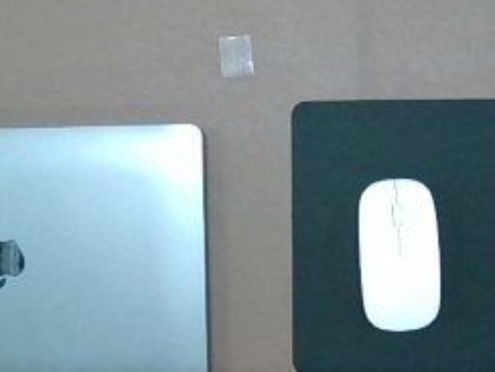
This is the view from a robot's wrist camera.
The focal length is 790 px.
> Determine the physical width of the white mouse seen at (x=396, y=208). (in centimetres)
5.8 centimetres or so.
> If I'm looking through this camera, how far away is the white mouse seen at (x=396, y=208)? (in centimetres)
Roughly 58.5 centimetres from the viewpoint.
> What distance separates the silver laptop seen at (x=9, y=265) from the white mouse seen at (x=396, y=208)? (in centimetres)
My estimate is 29.8 centimetres.
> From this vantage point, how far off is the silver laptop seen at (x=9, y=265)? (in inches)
23.6 inches or so.
